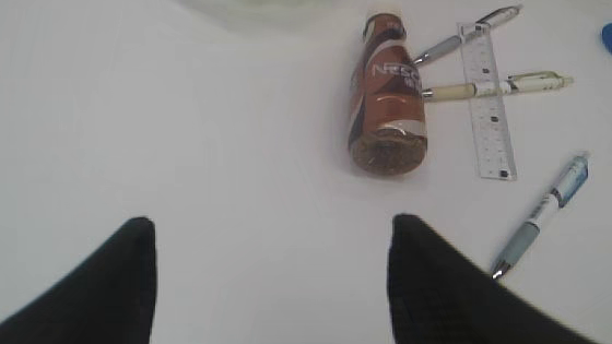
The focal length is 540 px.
Q: Which way along the image's horizontal axis does the blue pen located at column 574, row 177 need to go to meet the brown Nescafe coffee bottle located at column 387, row 120? Reply with left or right.
A: Left.
Q: Is it left or right that the ruler located at column 489, row 122 needs to move in order to be horizontally centred in the image?
A: Left.
Q: width of the brown Nescafe coffee bottle located at column 387, row 120 less than 9 cm?
A: Yes.
Q: If someone slid the ruler located at column 489, row 122 over to the blue pen located at column 574, row 177, would it travel up or down in the frame?
A: Down.
